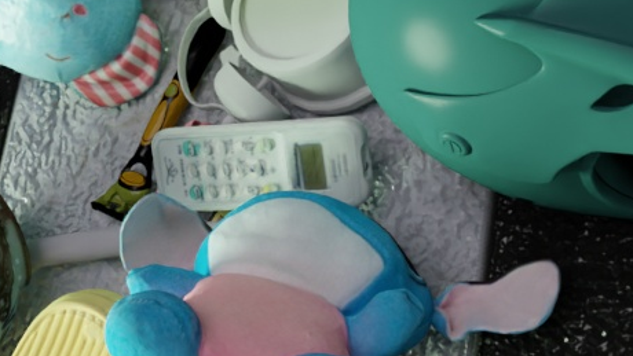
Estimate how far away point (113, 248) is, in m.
0.749
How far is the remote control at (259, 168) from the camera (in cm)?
71.8
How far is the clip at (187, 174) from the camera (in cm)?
77.5
